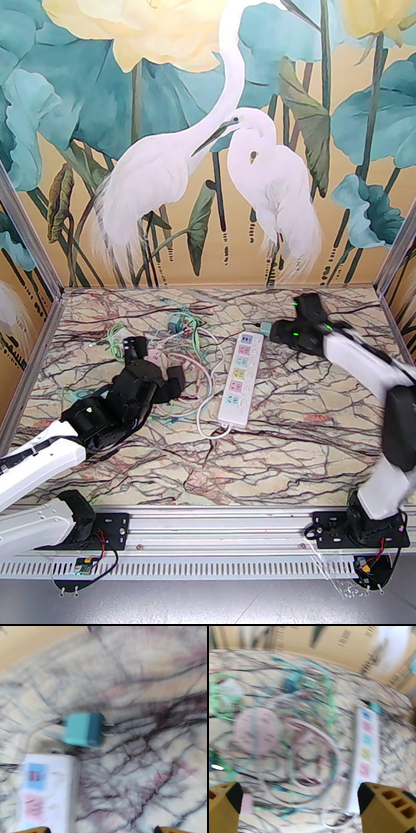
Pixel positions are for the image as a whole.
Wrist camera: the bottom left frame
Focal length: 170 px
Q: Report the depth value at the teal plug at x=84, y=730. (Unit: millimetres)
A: about 205 millimeters
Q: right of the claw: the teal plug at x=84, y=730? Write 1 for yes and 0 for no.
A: 0
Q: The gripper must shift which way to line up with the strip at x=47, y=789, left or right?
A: left
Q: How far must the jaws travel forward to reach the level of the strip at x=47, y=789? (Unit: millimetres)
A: about 89 millimeters
